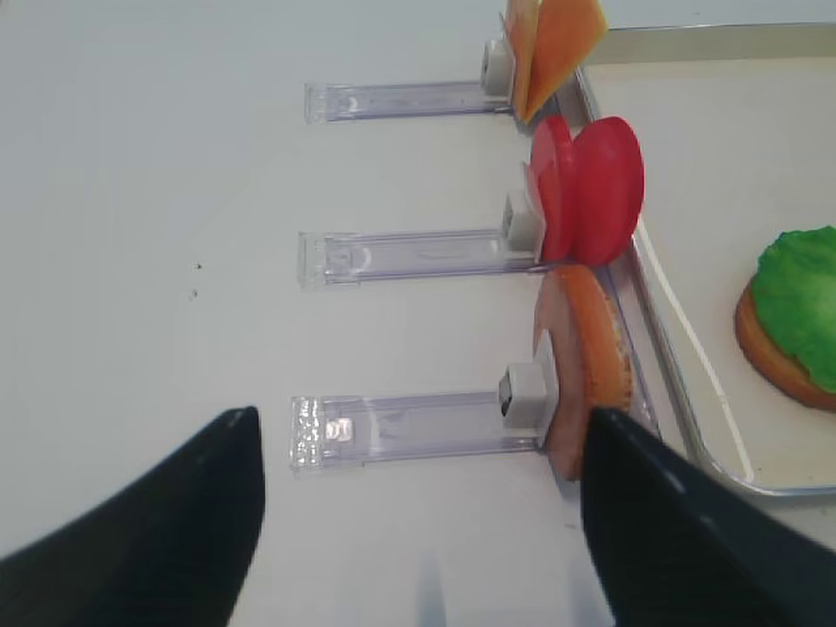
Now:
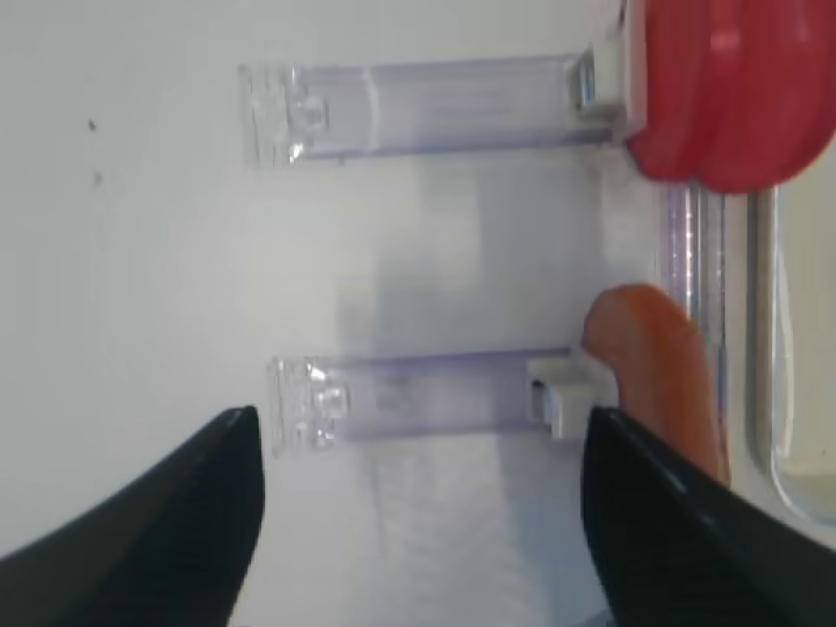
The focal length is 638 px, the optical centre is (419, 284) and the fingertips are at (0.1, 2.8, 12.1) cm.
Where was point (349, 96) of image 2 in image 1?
[366, 250]
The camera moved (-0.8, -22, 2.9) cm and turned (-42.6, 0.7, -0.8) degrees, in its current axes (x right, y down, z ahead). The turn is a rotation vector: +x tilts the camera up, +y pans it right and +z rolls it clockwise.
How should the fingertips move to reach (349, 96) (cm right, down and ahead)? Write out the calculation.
Same point in image 1: (366, 250)
Lens distortion: small
Corrected for the turn = (366, 250) rotated by (42.6, -0.7, 0.8) degrees = (338, -371)
Shift in y = -371 - 96 = -467 px
Pixels from centre = -371 - 284 = -655 px
Depth = (focal length * move down - pixels from centre * move ahead) / shift = (638 * (-22) - (-655) * 2.9) / (-467) = (-14036 - (-1899.5)) / (-467) = -12136.5 / (-467) = 26.0 cm
Right of the camera = (x - centre x) * depth / focal length = (349 - 419) * 26.0 / 638 = -2.9 cm
Down from the camera = (y - centre y) * depth / focal length = (96 - 284) * 26.0 / 638 = -7.7 cm
From the fingertips = (right, down, depth) - fingertips = (-2.9, -7.7, 26.0) - (0.1, 2.8, 12.1) = (-3.0, -10.5, 13.9) cm
Between the fingers? no
